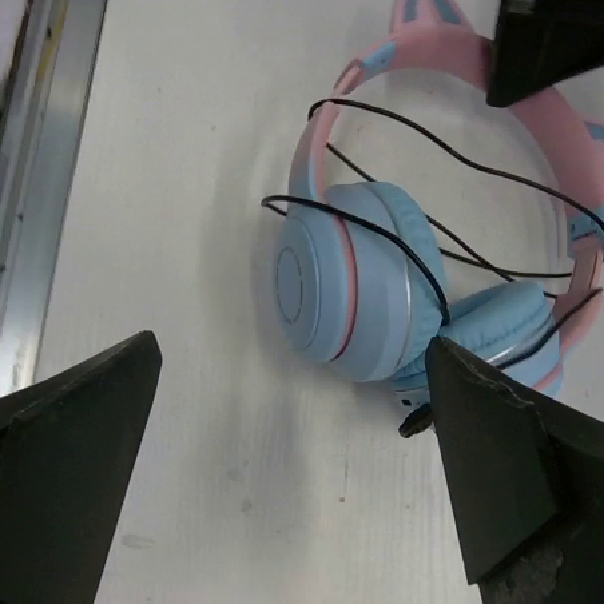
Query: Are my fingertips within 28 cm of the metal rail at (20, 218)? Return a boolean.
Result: True
